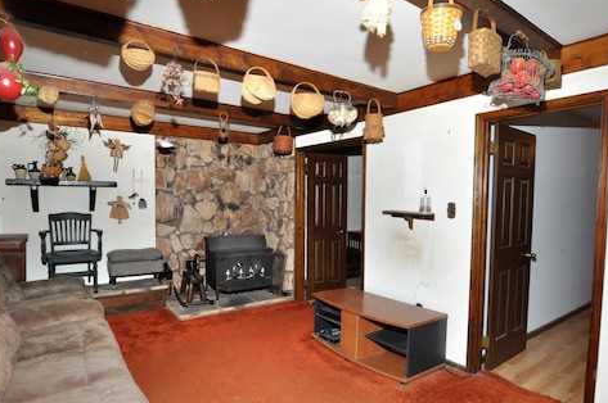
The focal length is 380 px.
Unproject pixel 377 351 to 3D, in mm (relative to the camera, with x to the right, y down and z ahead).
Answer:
(629, 1287, 3162)

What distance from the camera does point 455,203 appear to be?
3063 millimetres

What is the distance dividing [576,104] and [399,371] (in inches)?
86.8

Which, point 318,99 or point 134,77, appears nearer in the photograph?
point 318,99

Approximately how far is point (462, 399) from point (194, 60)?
2894 millimetres

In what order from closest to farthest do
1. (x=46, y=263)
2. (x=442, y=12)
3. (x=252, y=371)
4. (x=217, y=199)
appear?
1. (x=442, y=12)
2. (x=252, y=371)
3. (x=46, y=263)
4. (x=217, y=199)

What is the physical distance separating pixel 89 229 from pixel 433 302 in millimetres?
4073

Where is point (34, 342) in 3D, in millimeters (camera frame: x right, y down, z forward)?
(-1644, 863, 2310)

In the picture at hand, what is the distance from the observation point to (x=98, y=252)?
452cm

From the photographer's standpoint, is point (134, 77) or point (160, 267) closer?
point (134, 77)

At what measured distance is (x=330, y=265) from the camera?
17.1 feet

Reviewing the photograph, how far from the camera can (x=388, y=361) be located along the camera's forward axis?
3.01 meters

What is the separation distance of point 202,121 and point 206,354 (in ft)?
9.56

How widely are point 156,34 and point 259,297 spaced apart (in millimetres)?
3527

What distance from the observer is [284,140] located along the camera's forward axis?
13.7ft

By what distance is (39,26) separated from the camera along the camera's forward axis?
2016mm

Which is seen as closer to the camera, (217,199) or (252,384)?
(252,384)

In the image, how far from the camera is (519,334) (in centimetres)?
329

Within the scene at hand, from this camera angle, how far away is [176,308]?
444 cm

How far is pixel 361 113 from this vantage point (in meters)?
3.92

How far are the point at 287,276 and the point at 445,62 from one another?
3.39 metres

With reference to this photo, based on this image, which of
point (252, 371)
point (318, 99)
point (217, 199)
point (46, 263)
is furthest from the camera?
point (217, 199)

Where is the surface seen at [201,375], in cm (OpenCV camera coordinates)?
(-78, 133, 283)
